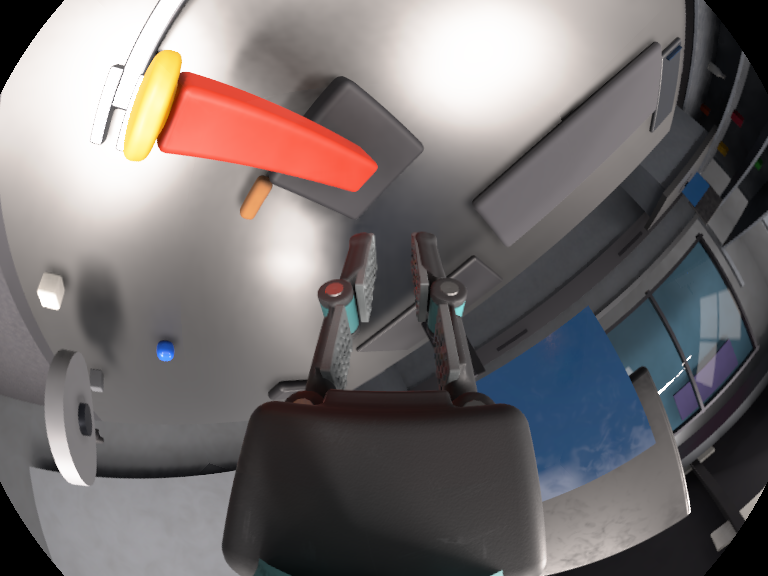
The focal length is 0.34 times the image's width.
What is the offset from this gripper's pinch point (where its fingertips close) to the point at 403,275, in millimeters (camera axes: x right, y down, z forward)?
(24, -7, 251)

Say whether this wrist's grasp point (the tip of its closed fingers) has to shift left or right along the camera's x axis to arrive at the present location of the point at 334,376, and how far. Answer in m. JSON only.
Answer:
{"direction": "left", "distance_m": 0.021}

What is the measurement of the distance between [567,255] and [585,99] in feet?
8.872

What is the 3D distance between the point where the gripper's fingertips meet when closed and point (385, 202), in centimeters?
14.1

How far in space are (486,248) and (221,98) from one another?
1.421 ft

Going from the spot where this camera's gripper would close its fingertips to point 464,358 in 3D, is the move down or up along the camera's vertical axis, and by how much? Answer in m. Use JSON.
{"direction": "down", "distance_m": 0.034}

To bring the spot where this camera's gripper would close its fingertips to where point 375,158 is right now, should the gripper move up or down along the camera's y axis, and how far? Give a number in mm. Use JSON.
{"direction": "up", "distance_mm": 85}

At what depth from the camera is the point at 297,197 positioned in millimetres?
208

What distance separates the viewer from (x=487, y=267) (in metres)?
0.465

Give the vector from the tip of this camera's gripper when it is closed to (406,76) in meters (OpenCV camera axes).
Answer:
(0.012, -0.148, 0.013)

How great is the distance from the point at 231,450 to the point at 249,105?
4540 mm

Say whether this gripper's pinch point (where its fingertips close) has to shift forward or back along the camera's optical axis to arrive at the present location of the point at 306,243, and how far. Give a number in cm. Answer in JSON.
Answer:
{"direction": "forward", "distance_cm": 12.1}

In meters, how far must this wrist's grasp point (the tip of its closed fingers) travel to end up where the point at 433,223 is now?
0.198

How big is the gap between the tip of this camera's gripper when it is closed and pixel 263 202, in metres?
0.137

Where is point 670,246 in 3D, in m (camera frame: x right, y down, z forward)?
(2.909, -0.421, 1.436)

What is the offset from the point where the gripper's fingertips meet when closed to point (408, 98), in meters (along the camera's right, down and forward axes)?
(0.014, -0.138, 0.031)

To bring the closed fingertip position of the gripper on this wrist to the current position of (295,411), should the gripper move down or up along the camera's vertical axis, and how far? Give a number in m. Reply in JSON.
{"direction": "down", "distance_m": 0.041}

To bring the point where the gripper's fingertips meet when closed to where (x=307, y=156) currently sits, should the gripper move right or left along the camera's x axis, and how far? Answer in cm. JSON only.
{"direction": "left", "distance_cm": 4.1}

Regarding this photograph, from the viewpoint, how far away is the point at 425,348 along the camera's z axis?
3.257m

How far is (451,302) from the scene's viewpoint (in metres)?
0.096
